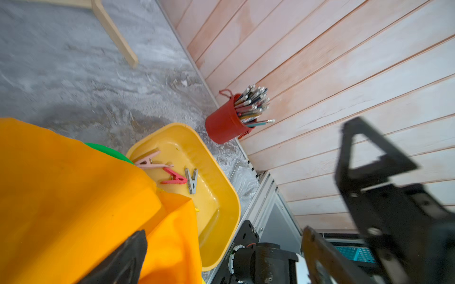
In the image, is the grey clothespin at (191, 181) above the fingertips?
yes
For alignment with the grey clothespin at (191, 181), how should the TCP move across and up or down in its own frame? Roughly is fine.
left: 70 millimeters / down: 136 millimeters
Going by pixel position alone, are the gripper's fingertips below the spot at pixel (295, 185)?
yes
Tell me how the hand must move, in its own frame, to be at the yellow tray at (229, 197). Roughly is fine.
right: 15 millimeters / down: 178 millimeters / forward: 215 millimeters
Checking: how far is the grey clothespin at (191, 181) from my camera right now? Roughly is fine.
349 millimeters
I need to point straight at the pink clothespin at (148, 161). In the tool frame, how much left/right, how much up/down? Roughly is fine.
left: 142 millimeters / down: 73 millimeters
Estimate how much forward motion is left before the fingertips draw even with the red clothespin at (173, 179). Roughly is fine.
204 millimeters
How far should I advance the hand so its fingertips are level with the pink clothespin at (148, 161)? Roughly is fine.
193 millimeters
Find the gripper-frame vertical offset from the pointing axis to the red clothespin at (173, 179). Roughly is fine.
down: 121 millimeters
